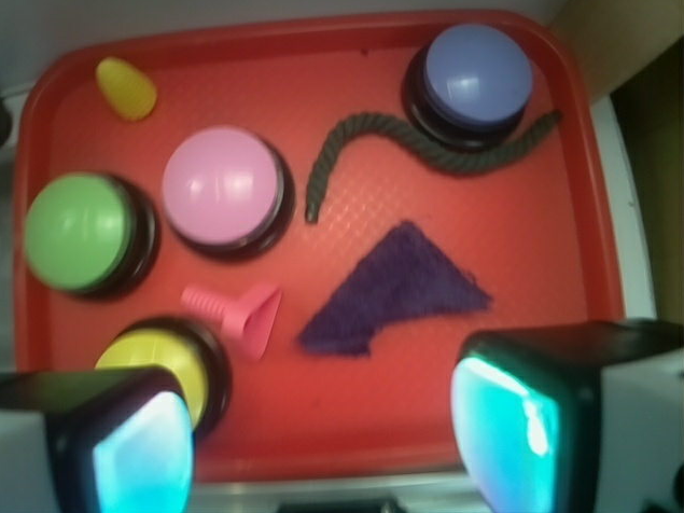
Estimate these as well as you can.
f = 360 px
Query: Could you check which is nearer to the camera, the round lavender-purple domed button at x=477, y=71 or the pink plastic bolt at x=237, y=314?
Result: I'd say the pink plastic bolt.
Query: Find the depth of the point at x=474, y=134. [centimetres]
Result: Looks like 23.6 centimetres.
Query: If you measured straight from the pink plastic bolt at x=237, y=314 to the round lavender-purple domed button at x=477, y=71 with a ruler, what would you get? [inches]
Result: Around 8.3 inches.
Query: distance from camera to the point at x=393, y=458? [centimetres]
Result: 22.1 centimetres or so.
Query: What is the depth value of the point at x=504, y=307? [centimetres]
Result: 24.4 centimetres.
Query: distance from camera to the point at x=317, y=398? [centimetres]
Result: Depth: 22.8 centimetres.
